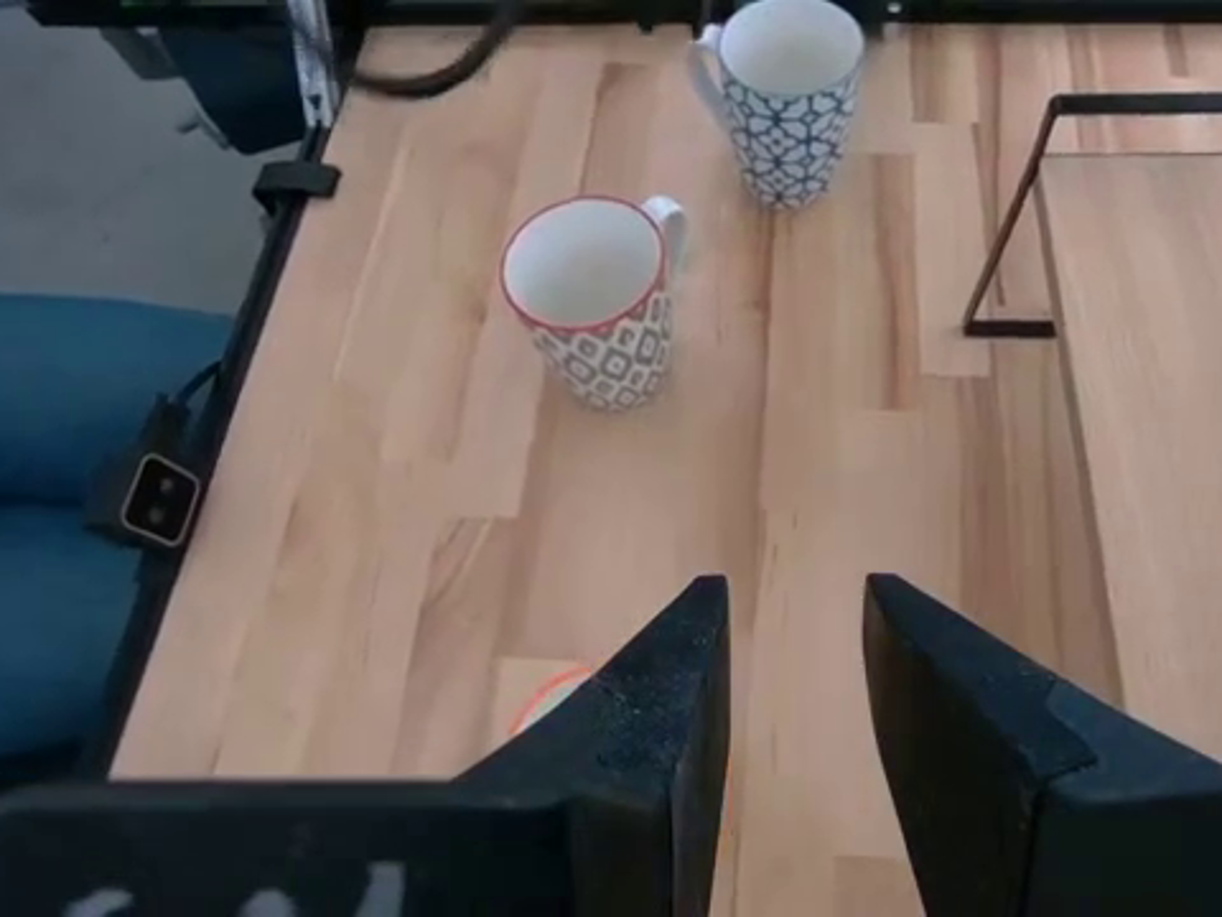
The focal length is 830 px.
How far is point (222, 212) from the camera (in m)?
1.672
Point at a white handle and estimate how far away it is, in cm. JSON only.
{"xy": [663, 207], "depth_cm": 44.8}
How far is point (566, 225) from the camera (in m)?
0.439
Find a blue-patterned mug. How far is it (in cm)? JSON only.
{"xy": [787, 47], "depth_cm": 49.7}
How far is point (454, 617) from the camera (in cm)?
45.5
